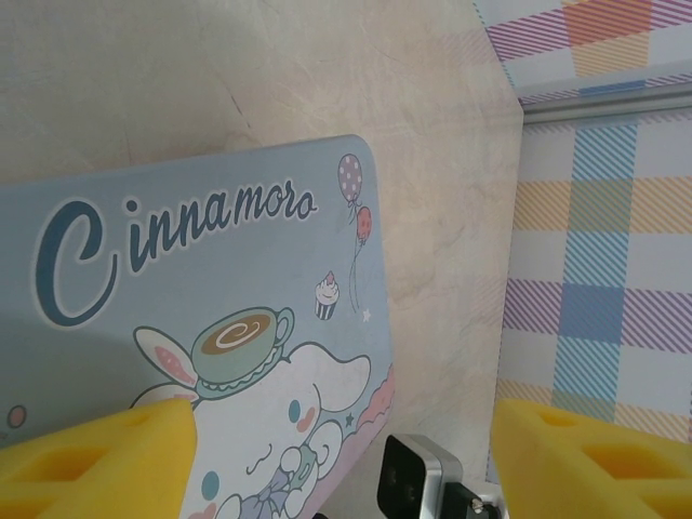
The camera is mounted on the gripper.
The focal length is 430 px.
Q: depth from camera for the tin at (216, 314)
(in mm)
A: ~110 millimetres
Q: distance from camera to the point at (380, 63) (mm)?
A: ~313 millimetres
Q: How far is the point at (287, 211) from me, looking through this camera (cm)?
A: ~12.8 centimetres
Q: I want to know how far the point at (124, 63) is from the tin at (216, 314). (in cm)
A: ~11.3 centimetres
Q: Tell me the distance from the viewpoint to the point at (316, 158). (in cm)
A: ~13.8 centimetres
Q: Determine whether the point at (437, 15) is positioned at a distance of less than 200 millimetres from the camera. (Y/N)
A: N
